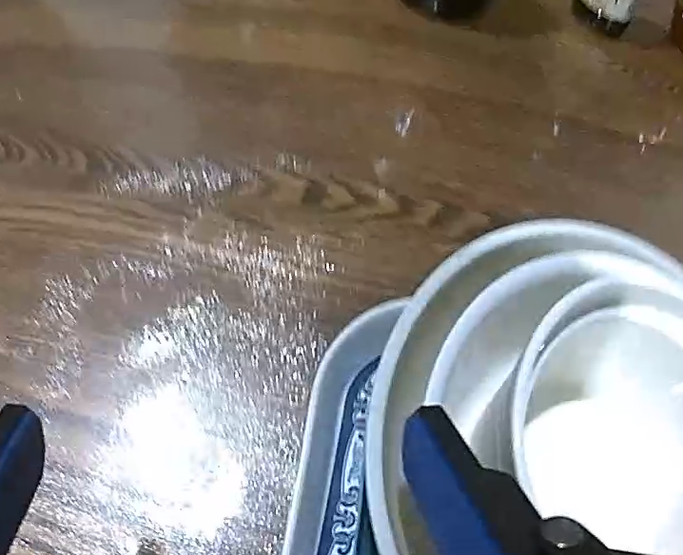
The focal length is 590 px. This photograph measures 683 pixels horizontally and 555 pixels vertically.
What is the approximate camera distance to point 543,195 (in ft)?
0.880

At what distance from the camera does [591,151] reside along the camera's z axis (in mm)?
289

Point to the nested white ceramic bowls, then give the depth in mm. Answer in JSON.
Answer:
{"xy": [581, 430], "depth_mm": 164}

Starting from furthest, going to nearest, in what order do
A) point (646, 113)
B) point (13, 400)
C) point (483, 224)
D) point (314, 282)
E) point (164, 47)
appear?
point (646, 113), point (164, 47), point (483, 224), point (314, 282), point (13, 400)

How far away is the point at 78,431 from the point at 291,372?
8.0cm

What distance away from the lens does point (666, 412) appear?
16.1 centimetres

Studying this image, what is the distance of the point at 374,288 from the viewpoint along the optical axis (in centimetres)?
23.2

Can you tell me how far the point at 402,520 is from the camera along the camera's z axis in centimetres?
12.3

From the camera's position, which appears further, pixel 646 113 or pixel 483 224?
pixel 646 113

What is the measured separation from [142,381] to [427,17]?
0.871 feet

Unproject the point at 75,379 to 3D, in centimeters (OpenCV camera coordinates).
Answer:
(-9.6, 3.9, 19.6)

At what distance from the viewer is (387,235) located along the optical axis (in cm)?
24.5

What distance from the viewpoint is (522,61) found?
319mm

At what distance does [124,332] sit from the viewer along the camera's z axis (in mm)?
208

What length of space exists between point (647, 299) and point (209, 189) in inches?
7.03

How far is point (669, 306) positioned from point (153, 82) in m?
0.253

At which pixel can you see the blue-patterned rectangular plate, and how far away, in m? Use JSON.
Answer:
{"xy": [324, 554], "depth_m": 0.163}

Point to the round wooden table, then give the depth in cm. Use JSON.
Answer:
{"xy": [134, 136], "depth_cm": 25.6}

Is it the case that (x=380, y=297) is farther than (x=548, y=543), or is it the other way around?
(x=380, y=297)

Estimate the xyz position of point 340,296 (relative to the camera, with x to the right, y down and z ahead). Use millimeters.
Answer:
(0, 7, 228)
